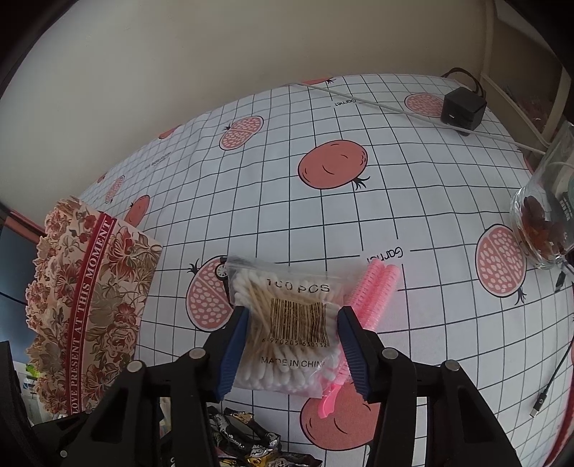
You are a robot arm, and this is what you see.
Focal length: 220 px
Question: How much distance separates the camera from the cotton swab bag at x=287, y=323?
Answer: 10.6 cm

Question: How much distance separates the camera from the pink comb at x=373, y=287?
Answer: 12.8 cm

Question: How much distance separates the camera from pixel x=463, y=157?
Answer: 16.6 cm

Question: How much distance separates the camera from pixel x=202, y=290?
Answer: 18.5 cm

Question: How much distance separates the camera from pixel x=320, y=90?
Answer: 26.2 cm

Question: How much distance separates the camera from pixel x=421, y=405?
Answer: 10.7 cm

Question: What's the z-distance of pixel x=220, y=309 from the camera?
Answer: 17.3 cm

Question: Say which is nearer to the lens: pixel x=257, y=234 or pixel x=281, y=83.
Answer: pixel x=257, y=234

